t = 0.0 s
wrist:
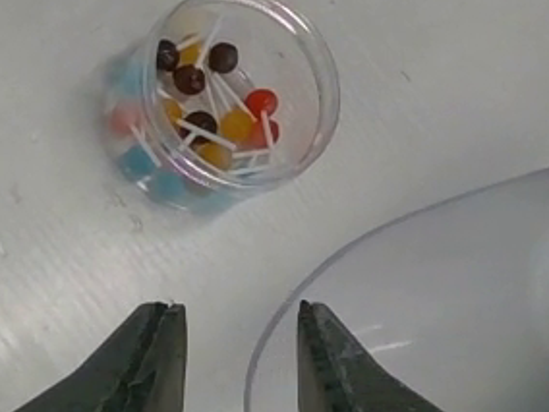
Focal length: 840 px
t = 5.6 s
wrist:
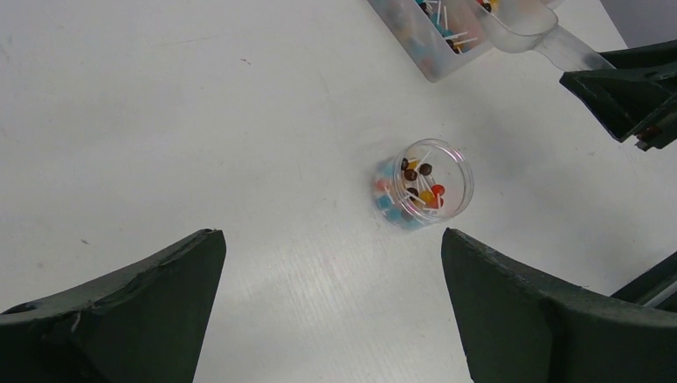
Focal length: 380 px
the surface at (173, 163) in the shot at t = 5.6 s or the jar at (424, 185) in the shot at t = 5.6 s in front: The surface at (173, 163) in the shot at t = 5.6 s
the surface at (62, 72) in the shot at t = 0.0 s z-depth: 359 mm
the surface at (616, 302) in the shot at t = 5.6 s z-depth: 78 mm
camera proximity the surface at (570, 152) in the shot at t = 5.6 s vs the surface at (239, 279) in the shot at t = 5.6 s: The surface at (239, 279) in the shot at t = 5.6 s
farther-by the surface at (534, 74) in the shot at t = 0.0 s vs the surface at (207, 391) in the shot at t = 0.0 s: 129 mm
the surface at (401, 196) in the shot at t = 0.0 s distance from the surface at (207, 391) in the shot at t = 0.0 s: 142 mm
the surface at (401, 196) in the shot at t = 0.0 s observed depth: 426 mm
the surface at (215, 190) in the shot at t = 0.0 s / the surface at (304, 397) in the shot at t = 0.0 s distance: 240 mm
